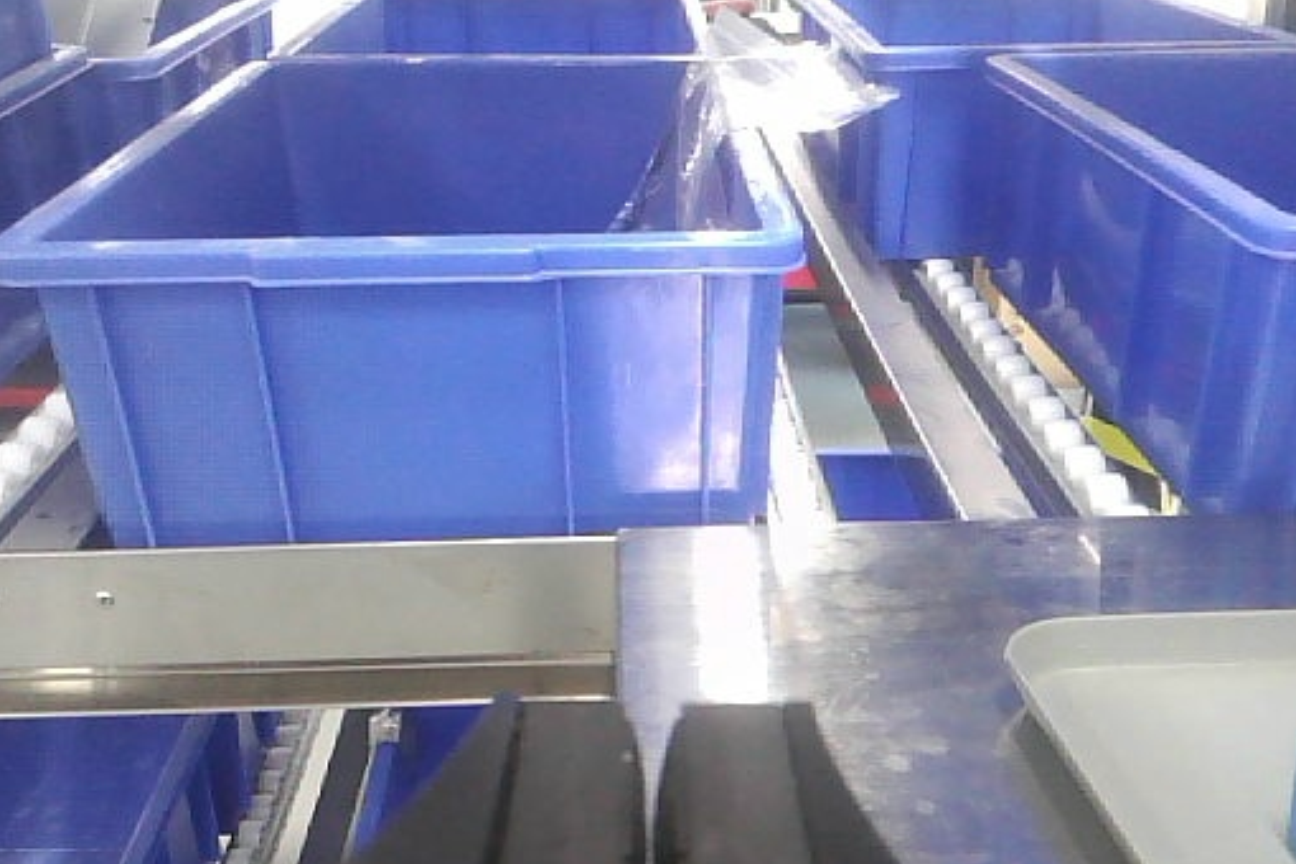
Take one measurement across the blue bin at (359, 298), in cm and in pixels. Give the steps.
True size ≈ 31.9 cm
Edge pixels: (45, 307), (779, 287)
Apparent size = √((779 − 45)² + (307 − 287)²) = 734 px
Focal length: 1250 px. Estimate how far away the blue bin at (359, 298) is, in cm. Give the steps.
Depth = focal length × true size ÷ apparent size = 1250 × 31.9 ÷ 734 = 54.3 cm
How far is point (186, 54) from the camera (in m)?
1.037
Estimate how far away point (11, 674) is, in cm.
62.7
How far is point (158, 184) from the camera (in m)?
0.699
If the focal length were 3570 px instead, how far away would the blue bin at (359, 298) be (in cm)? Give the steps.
Depth = focal length × true size ÷ apparent size = 3570 × 31.9 ÷ 734 = 155.2 cm
